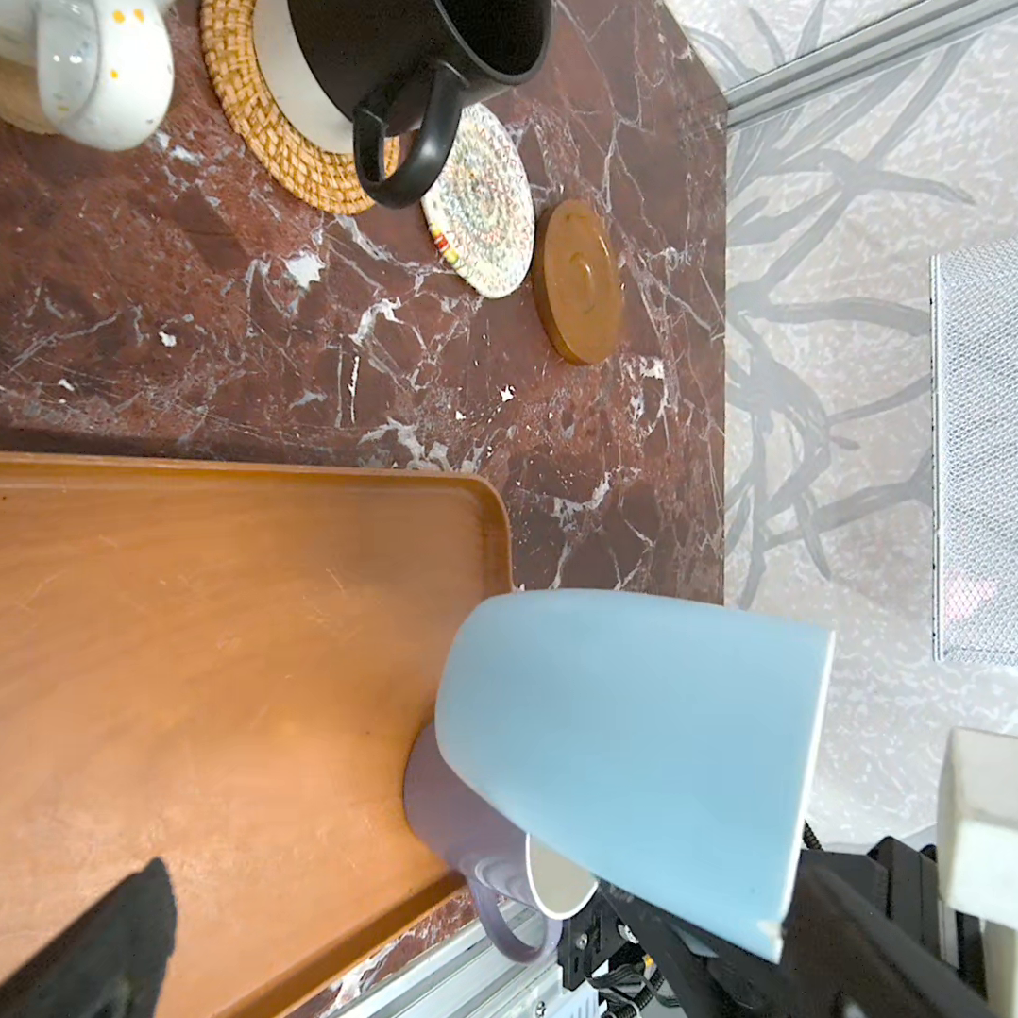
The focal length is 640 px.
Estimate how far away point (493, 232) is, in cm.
39.7
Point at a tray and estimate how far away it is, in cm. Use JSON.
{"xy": [112, 661], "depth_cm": 23.4}
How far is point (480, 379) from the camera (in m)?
0.398
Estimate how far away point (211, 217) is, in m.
0.266
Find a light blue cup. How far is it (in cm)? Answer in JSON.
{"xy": [628, 713], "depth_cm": 16.3}
